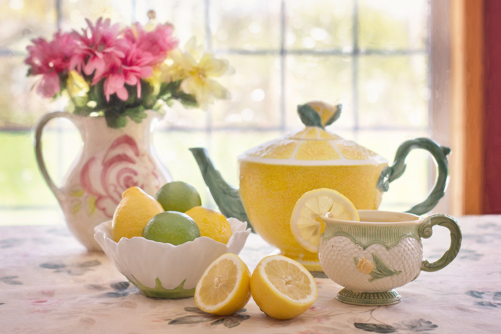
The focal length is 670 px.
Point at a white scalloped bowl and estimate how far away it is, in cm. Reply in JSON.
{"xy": [168, 260], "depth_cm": 61.9}
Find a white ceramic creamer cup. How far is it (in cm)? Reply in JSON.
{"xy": [380, 254], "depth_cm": 60.1}
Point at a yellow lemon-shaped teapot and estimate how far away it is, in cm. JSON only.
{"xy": [308, 173], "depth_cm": 72.5}
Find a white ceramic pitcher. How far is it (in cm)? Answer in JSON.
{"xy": [102, 171], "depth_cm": 81.4}
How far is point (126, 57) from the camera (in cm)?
79.6
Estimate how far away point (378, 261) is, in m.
0.60
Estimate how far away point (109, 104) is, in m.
0.82
